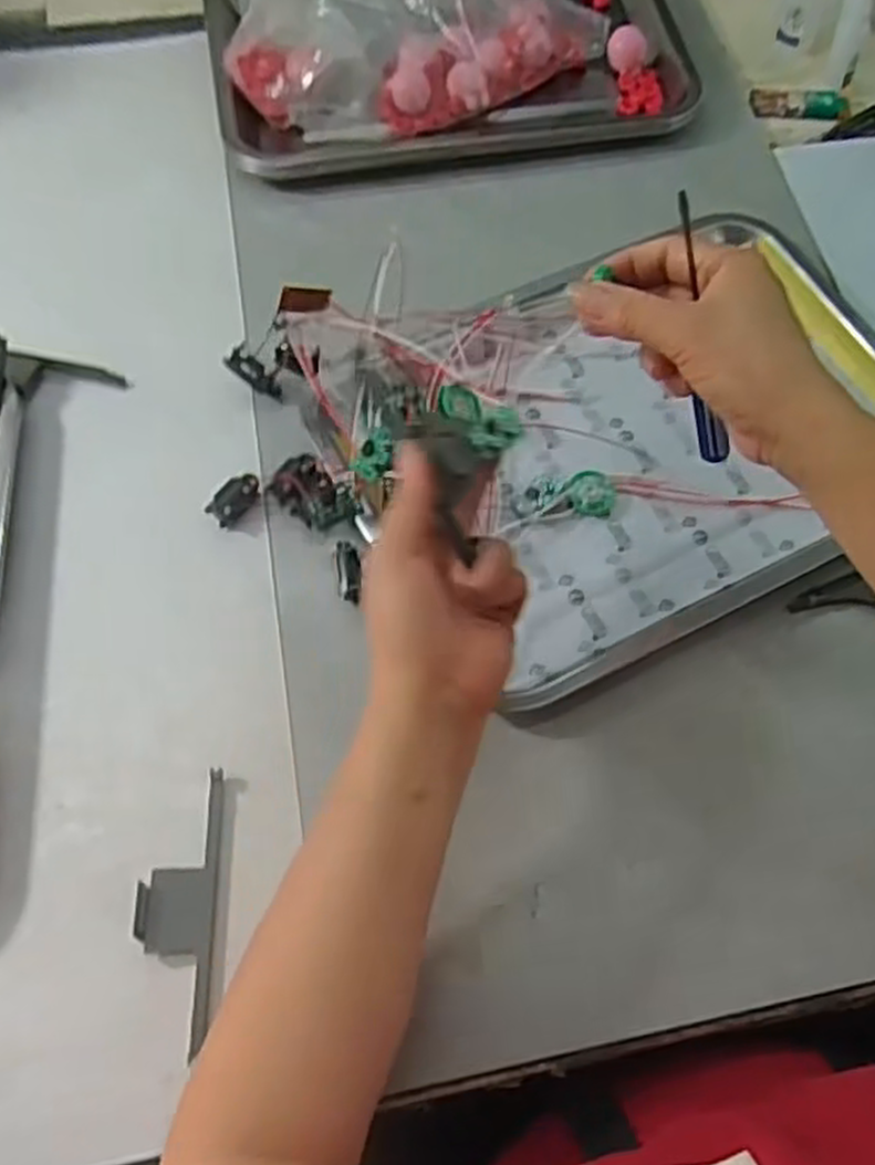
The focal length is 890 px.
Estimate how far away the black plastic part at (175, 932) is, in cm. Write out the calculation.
Endpoints: (210, 769), (193, 1060)
Physical size ≈ 14.0 cm
Apparent size = sqrt((210 - 193)^2 + (1060 - 769)^2) = 291 px
Distance from the camera = focal length * physical size / apparent size = 890 * 14.0 / 291 = 42.8 cm
